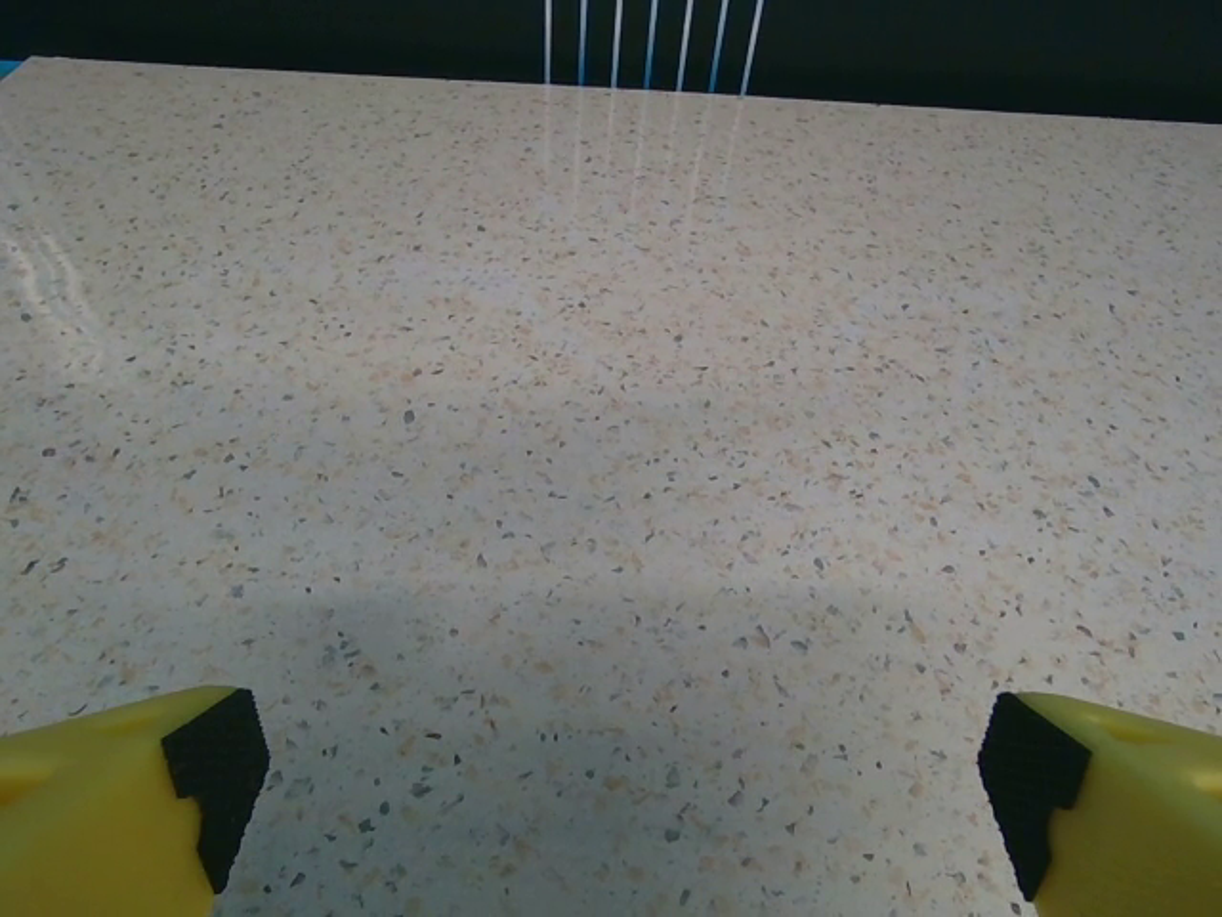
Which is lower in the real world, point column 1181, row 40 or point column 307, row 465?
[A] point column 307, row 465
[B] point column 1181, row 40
A
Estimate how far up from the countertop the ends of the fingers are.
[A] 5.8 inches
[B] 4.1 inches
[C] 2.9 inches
C
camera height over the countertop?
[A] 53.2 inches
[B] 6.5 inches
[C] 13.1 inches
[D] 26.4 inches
B
